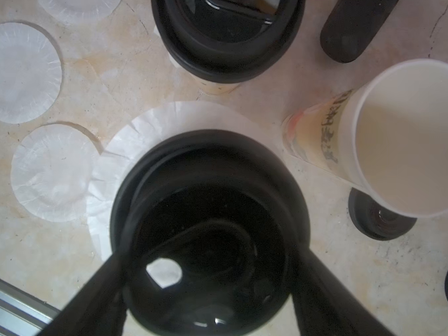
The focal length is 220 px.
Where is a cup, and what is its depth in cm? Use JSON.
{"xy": [426, 108], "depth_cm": 15.6}
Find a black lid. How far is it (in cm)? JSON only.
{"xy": [379, 223], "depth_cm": 29.0}
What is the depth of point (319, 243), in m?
0.307
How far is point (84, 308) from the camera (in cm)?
6.3
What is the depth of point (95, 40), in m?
0.295
